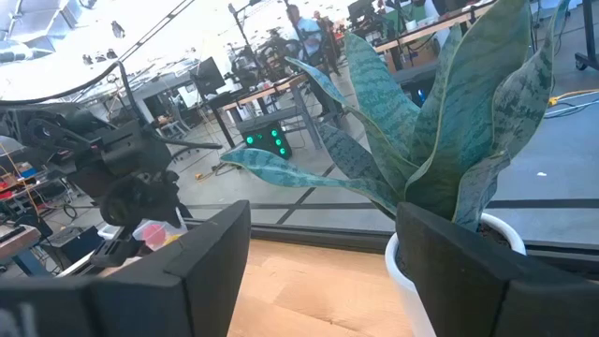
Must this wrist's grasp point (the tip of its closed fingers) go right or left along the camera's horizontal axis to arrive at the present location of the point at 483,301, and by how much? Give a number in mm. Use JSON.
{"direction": "right", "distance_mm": 30}

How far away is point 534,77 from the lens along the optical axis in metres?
0.160

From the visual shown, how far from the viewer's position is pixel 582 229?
128.4cm

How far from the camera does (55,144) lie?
1.293 ft

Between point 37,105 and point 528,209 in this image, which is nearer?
point 37,105

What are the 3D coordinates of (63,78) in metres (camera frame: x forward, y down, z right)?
(4.407, -1.297, -3.435)

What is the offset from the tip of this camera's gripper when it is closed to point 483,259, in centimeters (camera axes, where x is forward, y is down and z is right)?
(-4.3, 0.2, 3.0)

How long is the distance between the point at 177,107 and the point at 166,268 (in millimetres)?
4987

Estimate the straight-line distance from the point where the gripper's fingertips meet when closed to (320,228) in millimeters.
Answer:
334

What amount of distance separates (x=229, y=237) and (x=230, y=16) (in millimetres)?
4647

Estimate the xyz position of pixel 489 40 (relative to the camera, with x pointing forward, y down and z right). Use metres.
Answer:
(0.097, -0.040, 0.061)

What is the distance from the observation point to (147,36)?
14.284 ft

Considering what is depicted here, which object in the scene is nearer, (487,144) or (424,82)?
(487,144)

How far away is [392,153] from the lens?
0.604ft

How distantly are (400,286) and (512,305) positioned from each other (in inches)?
6.71

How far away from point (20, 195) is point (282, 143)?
342.4 centimetres

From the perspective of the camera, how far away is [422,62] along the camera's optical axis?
3.047m

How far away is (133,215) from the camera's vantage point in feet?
1.468

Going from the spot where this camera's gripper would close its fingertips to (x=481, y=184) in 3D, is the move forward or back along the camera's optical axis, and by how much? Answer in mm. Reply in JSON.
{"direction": "forward", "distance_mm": 47}

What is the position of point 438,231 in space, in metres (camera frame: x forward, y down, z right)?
(0.081, 0.017, 0.037)

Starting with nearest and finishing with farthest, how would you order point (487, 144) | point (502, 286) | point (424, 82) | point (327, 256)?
point (502, 286)
point (487, 144)
point (327, 256)
point (424, 82)

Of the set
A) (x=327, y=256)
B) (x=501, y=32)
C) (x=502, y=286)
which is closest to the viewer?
(x=502, y=286)

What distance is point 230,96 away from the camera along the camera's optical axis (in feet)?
11.937

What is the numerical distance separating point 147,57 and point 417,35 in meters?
3.803

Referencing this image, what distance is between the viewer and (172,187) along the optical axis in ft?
1.539

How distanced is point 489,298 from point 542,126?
2660mm

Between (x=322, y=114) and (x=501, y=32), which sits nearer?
(x=501, y=32)
